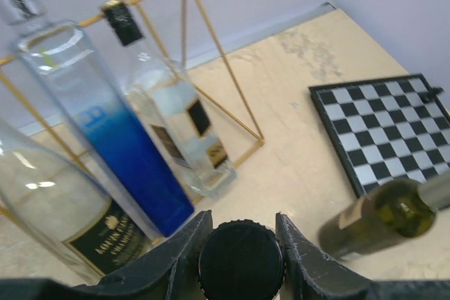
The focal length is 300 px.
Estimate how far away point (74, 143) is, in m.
0.485
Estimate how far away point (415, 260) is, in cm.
52.4
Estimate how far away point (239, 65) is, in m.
0.633
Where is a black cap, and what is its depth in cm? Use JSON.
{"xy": [241, 257], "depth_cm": 9.2}
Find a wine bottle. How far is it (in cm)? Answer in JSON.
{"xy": [63, 209], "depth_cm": 30.4}
